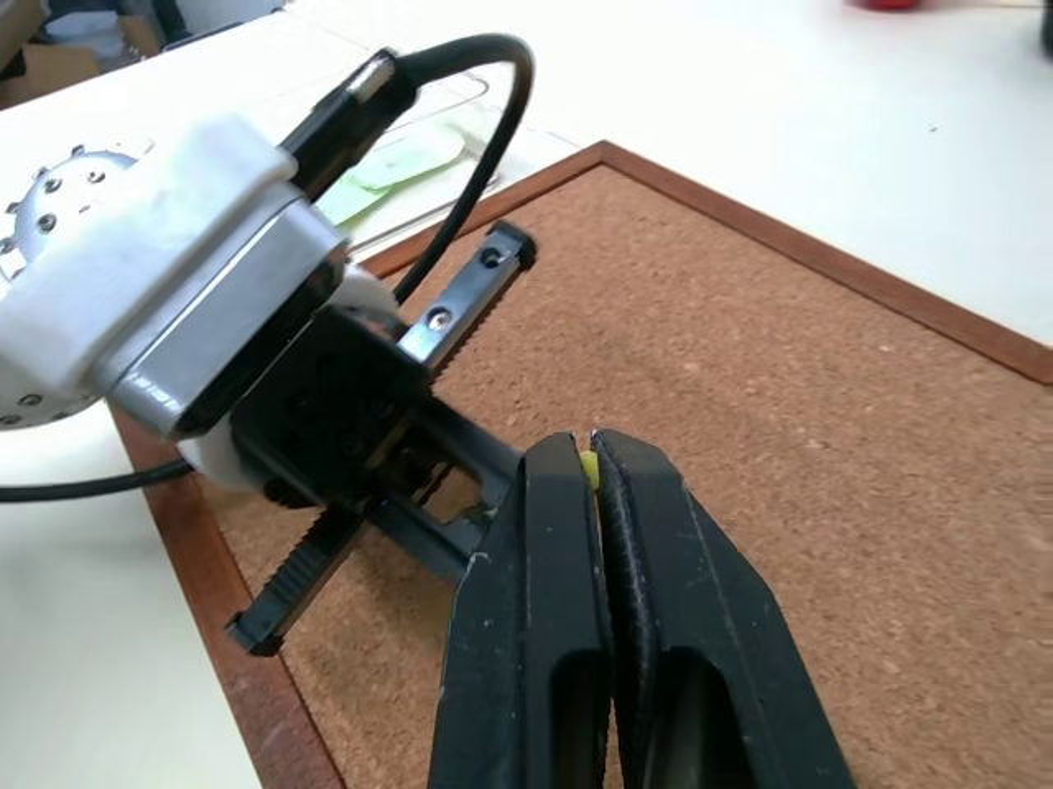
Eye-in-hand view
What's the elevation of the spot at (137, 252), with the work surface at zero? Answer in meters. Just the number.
0.140
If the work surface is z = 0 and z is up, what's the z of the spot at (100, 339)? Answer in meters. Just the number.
0.133
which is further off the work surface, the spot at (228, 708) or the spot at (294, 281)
spot at (294, 281)
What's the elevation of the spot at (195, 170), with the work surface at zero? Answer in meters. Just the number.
0.146
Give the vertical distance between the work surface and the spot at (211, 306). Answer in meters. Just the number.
0.130
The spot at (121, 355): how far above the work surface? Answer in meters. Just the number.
0.129
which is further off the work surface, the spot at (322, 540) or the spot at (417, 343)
spot at (417, 343)
